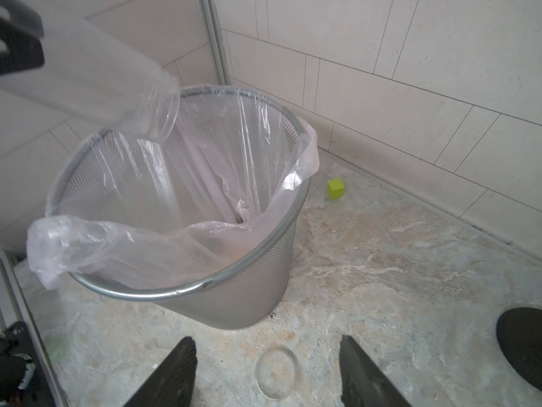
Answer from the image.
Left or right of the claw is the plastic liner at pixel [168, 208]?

Left.

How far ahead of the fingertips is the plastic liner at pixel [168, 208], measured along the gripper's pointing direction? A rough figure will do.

0.24 metres.

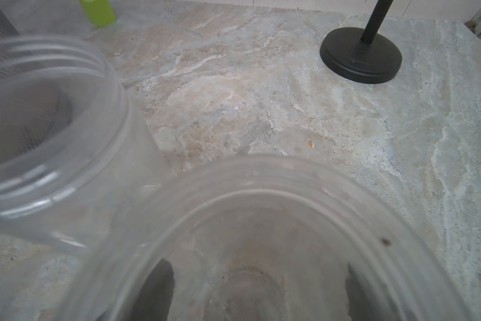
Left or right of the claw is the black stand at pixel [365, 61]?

Right.

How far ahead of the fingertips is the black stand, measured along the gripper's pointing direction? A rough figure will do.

0.23 metres.

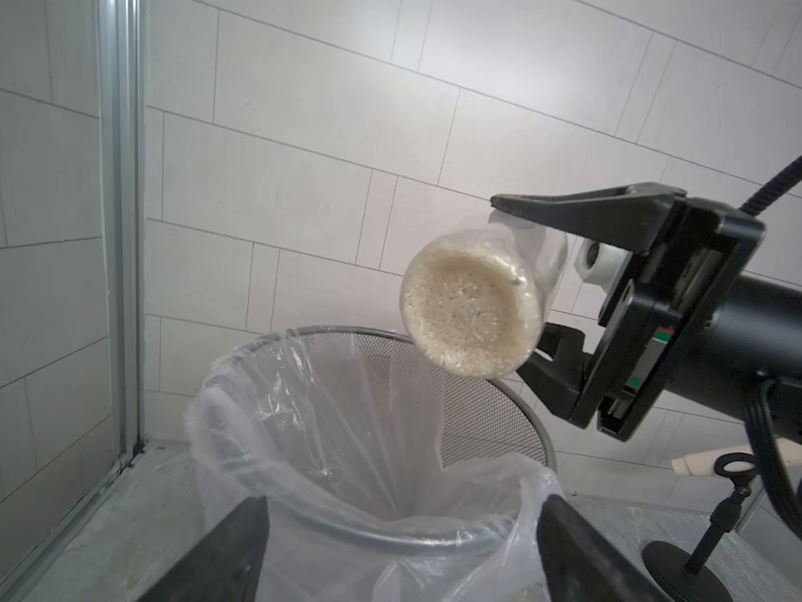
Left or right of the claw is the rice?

Right.

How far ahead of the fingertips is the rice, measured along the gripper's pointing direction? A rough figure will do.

0.06 metres.

